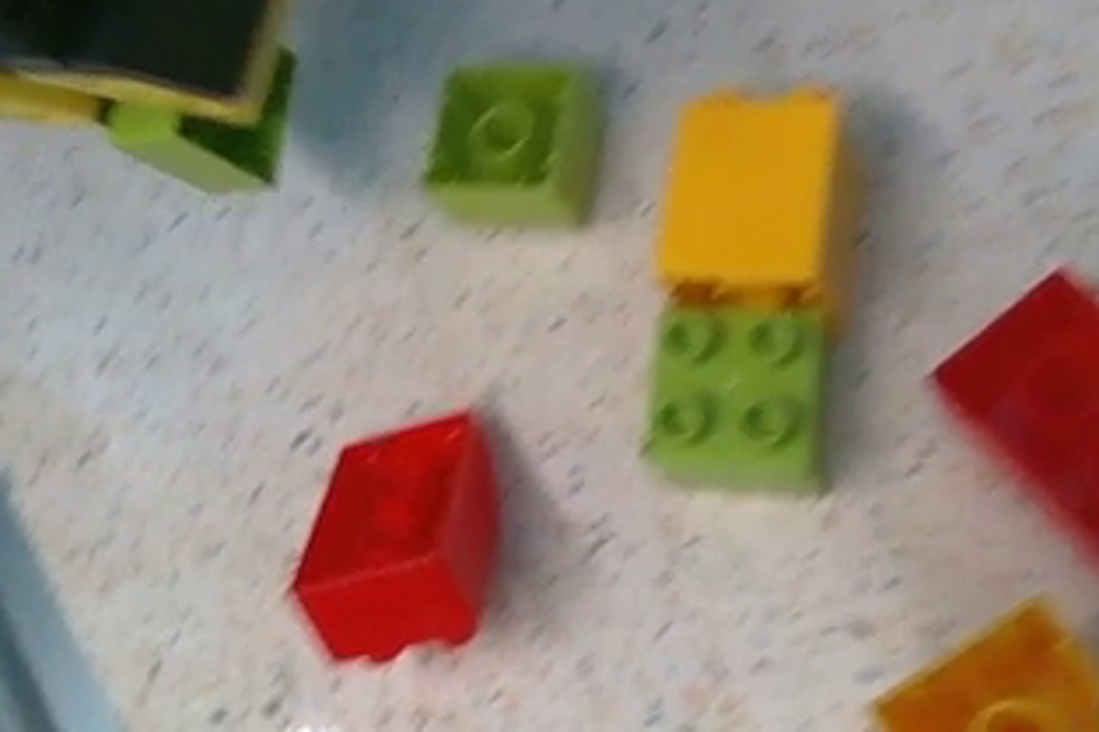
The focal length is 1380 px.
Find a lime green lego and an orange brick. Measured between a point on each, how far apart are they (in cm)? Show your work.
Lime green lego: at (740, 373), depth ≈ 25.6 cm
Orange brick: at (995, 730), depth ≈ 19.8 cm
Difference across the image ≈ 5.3 cm
Depth difference = 25.6 − 19.8 = 5.8 cm
Total distance = √(difference across the image² + depth difference²) = √(5.3² + 5.8²) = 7.9 cm
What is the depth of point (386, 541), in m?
0.26
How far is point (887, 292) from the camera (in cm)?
27.3
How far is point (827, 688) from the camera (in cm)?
24.6
